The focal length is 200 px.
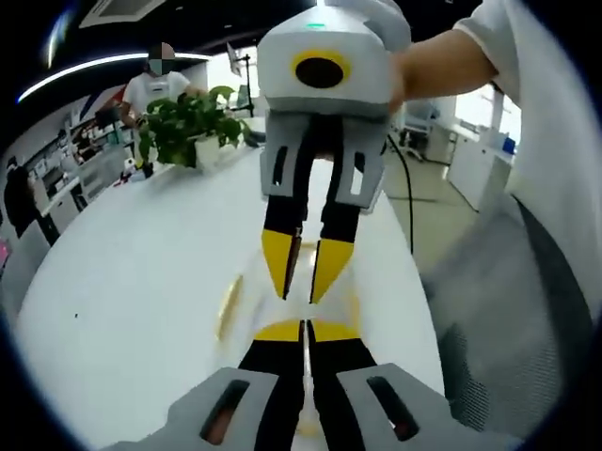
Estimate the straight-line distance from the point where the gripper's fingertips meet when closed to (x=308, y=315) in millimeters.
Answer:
110

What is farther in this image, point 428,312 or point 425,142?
point 425,142

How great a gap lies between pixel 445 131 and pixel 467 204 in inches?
57.24

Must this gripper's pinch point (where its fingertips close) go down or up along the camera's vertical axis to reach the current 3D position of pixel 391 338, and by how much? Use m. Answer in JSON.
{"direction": "down", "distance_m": 0.080}

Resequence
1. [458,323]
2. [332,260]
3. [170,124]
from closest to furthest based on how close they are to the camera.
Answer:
[332,260] < [458,323] < [170,124]

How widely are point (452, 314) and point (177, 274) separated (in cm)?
41.2

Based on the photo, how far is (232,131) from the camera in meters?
0.533

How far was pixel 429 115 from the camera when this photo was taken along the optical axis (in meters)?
2.328

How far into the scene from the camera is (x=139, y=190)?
524 millimetres

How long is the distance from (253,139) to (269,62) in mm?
741

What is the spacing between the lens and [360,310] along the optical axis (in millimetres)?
223

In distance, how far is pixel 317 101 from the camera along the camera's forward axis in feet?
0.319

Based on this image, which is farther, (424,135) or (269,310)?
(424,135)

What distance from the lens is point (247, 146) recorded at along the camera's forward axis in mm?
775

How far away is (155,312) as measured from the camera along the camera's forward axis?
0.203 meters

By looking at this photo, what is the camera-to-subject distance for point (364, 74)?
0.072 m

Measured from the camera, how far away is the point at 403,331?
0.194m

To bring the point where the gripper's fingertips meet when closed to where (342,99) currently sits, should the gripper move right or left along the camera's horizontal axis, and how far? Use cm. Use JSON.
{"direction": "right", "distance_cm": 2.2}

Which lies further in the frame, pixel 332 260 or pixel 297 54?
pixel 332 260

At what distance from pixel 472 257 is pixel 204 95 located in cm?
76.0

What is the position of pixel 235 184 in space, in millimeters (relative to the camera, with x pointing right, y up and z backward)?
(-182, 107, -489)

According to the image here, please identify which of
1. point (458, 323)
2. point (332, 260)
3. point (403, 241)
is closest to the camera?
point (332, 260)

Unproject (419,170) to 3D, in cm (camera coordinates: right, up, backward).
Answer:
(176.6, 85.5, -264.2)

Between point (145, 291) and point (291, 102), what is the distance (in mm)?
326

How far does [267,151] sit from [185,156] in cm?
52.6

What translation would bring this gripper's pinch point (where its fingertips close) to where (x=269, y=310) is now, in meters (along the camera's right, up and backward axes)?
(-0.041, -0.053, -0.101)

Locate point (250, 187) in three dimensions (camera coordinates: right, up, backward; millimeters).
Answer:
(-135, 94, -470)
